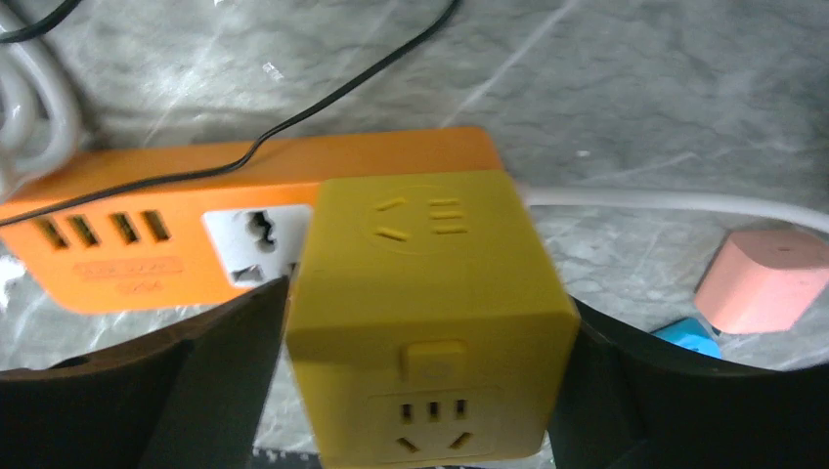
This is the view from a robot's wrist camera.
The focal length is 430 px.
Operator: Drawing a vertical line through the pink plug adapter, how many of the orange power strip and the pink plug adapter lie strictly to its left in the picture: one or none?
Robot: one
Operator: Which direction, left or right from the camera's perspective, does the orange power strip travel if someone pushes it directly away from the pink plug adapter?
Robot: left
